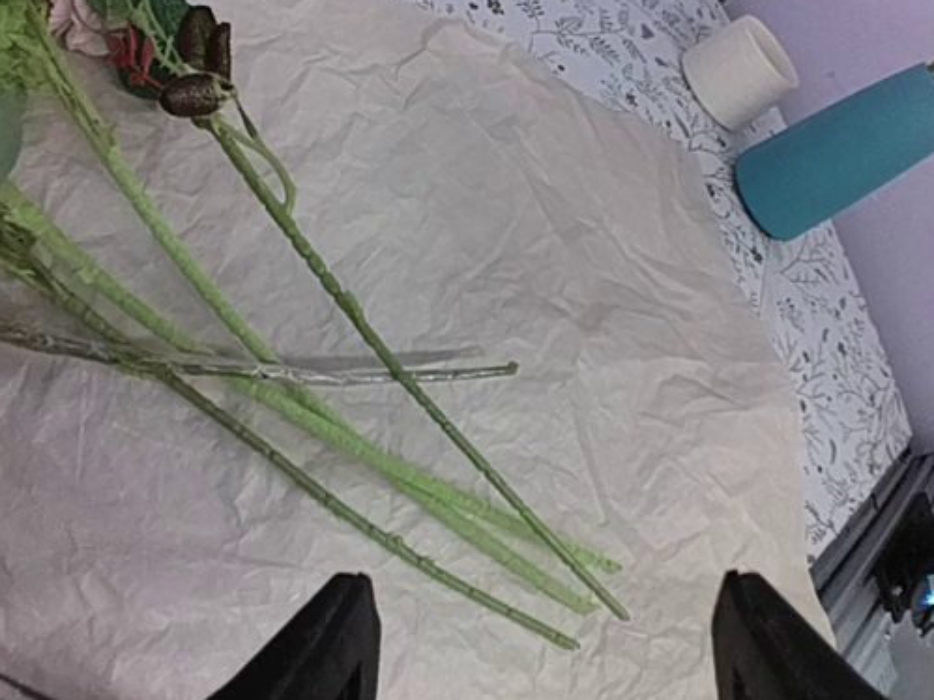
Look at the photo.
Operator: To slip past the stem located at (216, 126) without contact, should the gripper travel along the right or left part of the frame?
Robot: right
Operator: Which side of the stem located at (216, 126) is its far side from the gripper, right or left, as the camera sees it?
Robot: left
